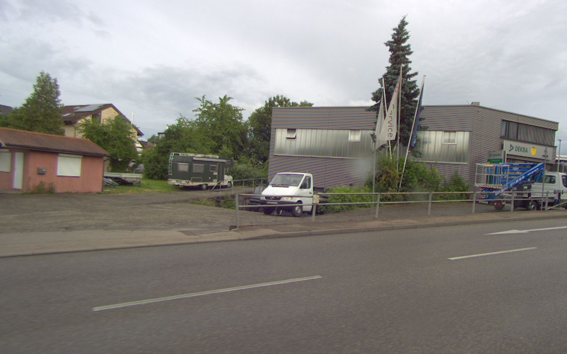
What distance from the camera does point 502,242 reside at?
811 centimetres

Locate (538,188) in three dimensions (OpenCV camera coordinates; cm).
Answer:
(1232, 54, 1625)

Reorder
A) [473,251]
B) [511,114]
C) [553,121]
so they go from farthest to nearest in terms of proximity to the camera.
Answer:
[553,121], [511,114], [473,251]

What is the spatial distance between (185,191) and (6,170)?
10.1 m

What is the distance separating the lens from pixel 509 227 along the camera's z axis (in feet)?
34.1

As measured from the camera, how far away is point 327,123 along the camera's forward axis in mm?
30332

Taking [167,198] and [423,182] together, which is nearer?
[167,198]

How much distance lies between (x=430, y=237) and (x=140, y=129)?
198 feet

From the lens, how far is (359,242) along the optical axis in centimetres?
771

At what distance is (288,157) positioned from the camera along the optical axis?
31809 millimetres

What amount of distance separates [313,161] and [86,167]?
17.7 meters

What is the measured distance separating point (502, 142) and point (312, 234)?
999 inches

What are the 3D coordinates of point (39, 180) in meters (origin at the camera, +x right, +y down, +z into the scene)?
(-13.39, 0.22, 18.91)

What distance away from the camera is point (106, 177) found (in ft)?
83.7

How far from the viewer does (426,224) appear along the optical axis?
10.9m

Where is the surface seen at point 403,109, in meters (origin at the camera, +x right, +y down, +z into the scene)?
(7.83, -4.21, 22.13)

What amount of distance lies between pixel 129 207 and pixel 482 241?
12.8 meters

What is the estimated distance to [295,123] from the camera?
1246 inches

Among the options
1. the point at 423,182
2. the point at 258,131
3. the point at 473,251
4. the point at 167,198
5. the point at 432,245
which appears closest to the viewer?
the point at 473,251

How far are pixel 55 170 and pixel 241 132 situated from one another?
128ft

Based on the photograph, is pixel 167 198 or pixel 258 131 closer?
pixel 167 198

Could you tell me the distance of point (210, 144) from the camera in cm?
5169

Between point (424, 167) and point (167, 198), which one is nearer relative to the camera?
point (167, 198)
